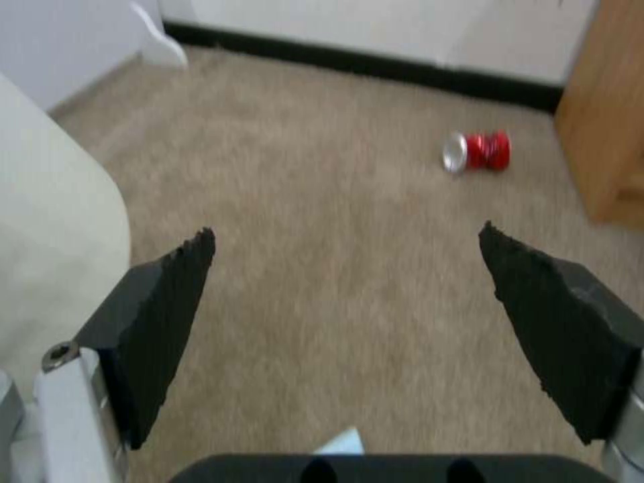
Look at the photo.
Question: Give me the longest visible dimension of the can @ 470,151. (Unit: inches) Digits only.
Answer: 4.8

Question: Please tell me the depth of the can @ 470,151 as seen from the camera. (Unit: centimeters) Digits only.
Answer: 61.1

